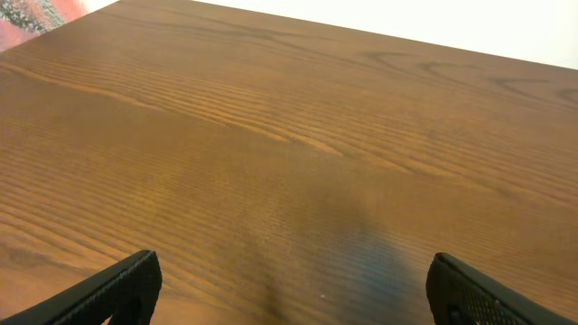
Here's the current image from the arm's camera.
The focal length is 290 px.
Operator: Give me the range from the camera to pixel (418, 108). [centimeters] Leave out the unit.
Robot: 38.9
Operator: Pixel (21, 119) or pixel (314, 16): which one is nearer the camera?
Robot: pixel (21, 119)
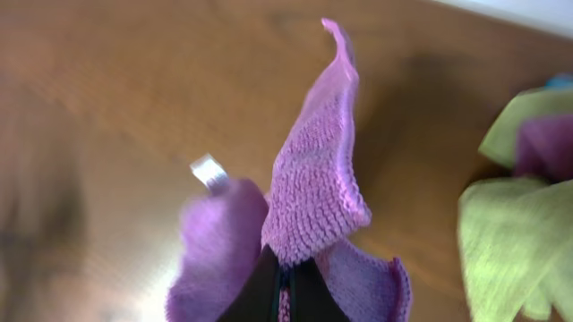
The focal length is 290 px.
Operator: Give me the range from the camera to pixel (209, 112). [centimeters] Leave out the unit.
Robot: 40.5
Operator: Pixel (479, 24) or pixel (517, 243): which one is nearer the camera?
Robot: pixel (517, 243)
